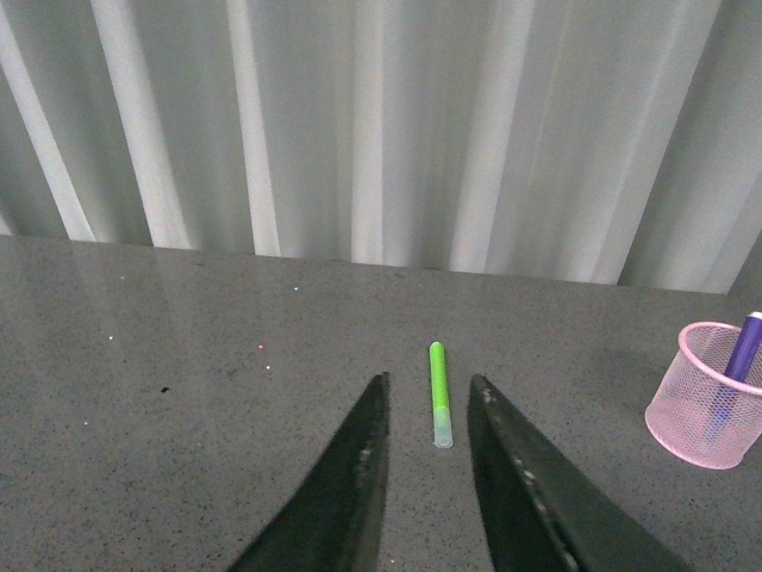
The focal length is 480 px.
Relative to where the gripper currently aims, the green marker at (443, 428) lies 0.048 meters right and 0.247 meters down.
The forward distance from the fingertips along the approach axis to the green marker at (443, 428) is 0.229 meters.
